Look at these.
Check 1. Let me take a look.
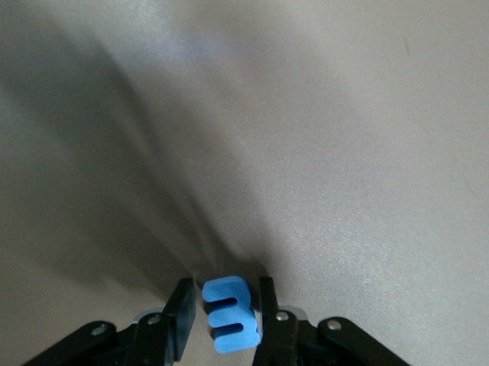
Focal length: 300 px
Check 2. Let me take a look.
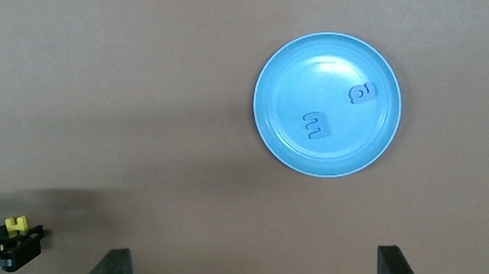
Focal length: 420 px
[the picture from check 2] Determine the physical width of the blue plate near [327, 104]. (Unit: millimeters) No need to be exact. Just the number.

199

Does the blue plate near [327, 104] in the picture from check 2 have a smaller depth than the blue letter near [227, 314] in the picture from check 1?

no

